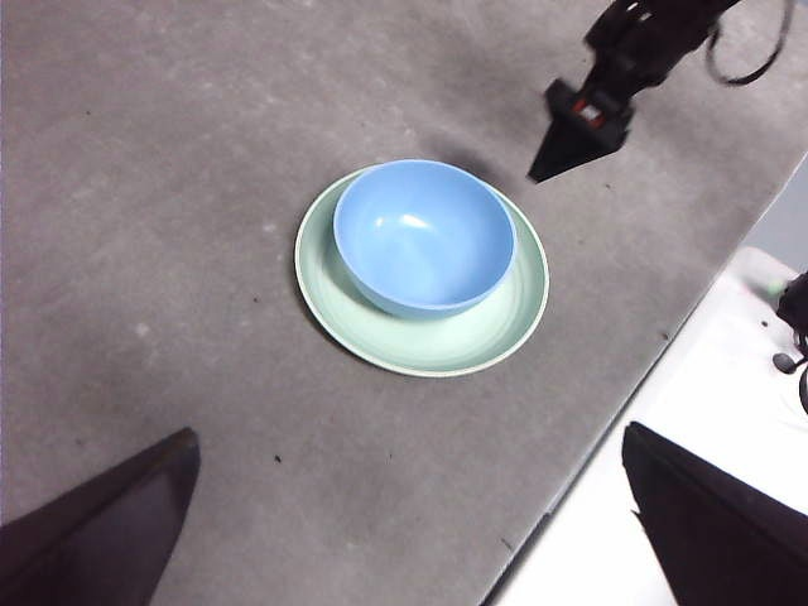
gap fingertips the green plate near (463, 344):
31.2 centimeters
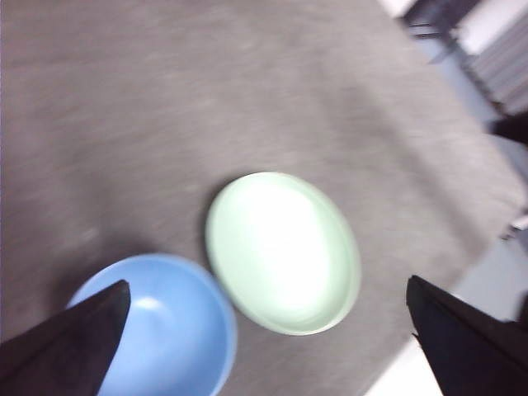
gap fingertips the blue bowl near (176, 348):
26.9 centimeters
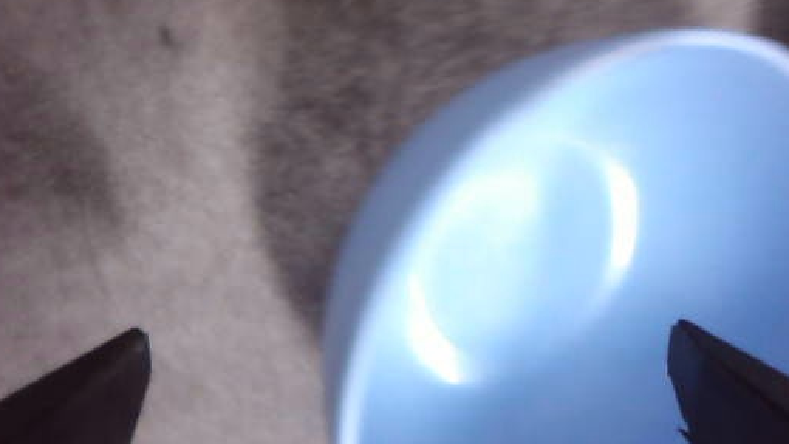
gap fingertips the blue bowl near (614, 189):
8.8 centimeters
